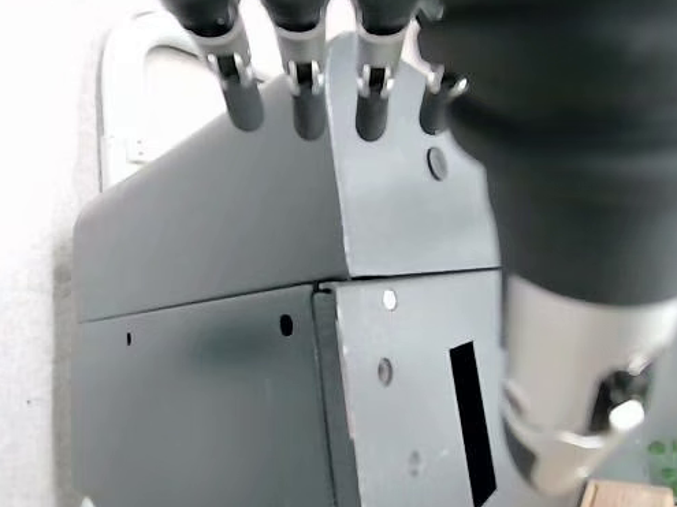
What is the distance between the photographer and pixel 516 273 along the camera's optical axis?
7.6 cm

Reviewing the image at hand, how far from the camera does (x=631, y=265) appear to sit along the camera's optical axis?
6.3 centimetres

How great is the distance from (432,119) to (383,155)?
0.310 ft

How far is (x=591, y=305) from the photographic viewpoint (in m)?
0.069

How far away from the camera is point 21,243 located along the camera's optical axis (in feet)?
1.694

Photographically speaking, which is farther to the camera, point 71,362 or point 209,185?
point 71,362

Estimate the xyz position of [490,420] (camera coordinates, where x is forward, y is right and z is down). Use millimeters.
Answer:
(279, 102, 112)

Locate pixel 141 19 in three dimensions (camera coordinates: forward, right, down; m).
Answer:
(0.660, -0.287, -0.342)

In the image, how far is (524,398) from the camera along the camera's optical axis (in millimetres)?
87

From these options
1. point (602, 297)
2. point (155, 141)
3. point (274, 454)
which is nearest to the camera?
point (602, 297)

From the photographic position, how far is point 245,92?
0.139 m

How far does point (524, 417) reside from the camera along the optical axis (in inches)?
3.51

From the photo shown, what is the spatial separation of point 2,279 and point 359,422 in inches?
19.29

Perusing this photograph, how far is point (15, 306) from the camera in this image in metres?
0.497

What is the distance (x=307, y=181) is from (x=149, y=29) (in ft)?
1.940

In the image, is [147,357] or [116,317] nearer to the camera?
[147,357]

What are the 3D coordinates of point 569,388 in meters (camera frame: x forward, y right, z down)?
(0.080, 0.045, 0.026)

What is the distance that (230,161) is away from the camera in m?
0.277

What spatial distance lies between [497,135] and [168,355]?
0.977ft

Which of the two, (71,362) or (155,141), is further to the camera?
(155,141)

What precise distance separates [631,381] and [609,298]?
20 mm

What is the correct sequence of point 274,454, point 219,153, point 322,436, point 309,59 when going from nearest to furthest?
point 309,59, point 322,436, point 274,454, point 219,153
